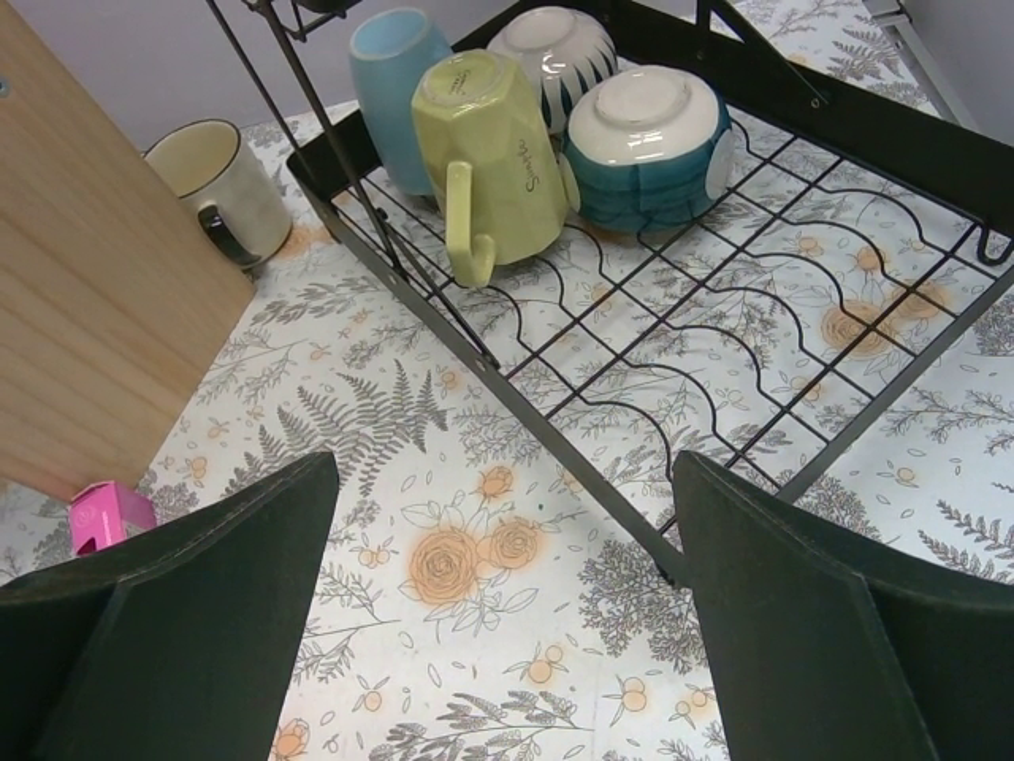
If a robot correctly reported which side of the cream mug at pixel (x=222, y=191) the yellow-green mug at pixel (x=491, y=159) is on, what did it report, left or right?
Right.
In a photo editor, should I drag the cream mug at pixel (x=222, y=191) right or left to bring it horizontally closer to the yellow-green mug at pixel (x=491, y=159)?
Right.
